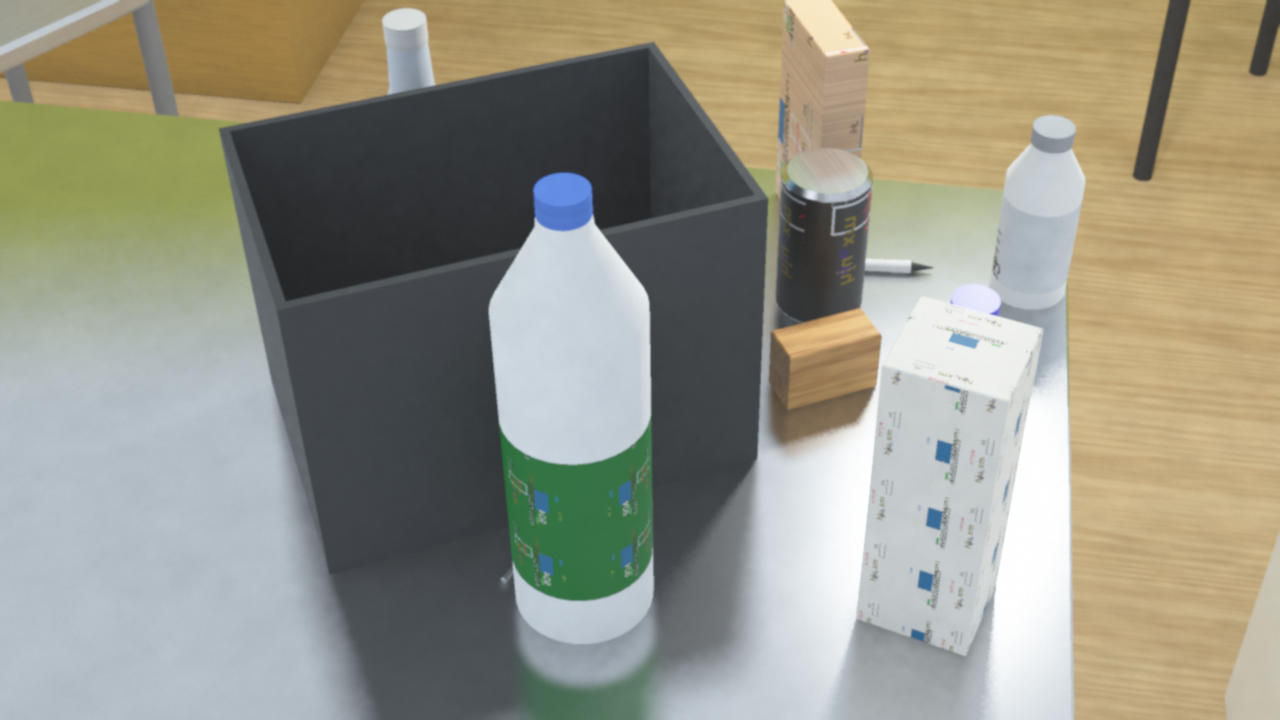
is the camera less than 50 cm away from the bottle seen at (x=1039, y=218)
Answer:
nope
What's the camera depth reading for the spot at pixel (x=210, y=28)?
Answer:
about 261.6 cm
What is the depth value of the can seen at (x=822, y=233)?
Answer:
about 121.6 cm
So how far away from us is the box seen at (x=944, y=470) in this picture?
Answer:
about 94.9 cm
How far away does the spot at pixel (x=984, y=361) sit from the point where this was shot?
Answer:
about 92.4 cm
